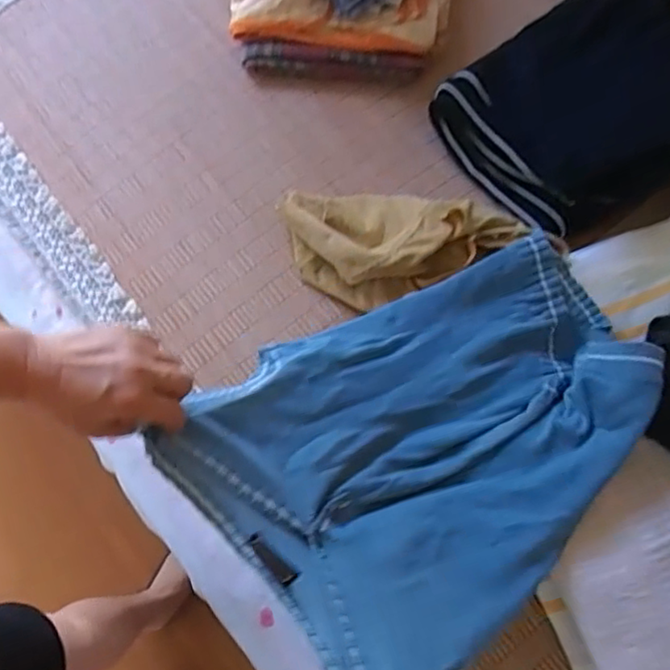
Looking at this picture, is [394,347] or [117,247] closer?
[394,347]

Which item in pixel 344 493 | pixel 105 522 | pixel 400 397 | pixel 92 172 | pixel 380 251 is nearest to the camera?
pixel 344 493

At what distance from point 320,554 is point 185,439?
0.474 feet

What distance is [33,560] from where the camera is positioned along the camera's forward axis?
1.031 m

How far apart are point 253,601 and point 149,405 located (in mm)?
331

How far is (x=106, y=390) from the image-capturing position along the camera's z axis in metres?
0.410

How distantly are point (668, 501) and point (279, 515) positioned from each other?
36.9 cm

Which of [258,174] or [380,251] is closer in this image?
[380,251]

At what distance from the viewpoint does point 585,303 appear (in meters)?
0.686

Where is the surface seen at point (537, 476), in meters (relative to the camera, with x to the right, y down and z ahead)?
(0.190, 0.134, 0.602)

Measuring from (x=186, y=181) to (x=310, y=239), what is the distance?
0.609 feet

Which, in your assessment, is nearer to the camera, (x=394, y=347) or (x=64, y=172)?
(x=394, y=347)

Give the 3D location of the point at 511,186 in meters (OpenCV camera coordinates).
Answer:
(0.204, -0.171, 0.761)

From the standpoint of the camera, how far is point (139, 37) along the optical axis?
81.3 cm

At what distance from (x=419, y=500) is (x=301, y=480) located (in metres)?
0.121

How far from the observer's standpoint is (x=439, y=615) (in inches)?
20.35

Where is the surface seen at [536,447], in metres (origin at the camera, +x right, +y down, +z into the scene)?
(0.192, 0.109, 0.613)

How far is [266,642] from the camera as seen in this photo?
66.1cm

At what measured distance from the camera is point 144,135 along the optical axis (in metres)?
0.781

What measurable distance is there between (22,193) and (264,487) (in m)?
0.508

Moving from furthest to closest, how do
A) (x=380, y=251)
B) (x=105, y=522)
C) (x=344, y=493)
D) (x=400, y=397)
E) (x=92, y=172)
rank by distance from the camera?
(x=105, y=522) → (x=92, y=172) → (x=380, y=251) → (x=400, y=397) → (x=344, y=493)

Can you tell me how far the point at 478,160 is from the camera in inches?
30.29

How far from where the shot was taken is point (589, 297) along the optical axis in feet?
2.272
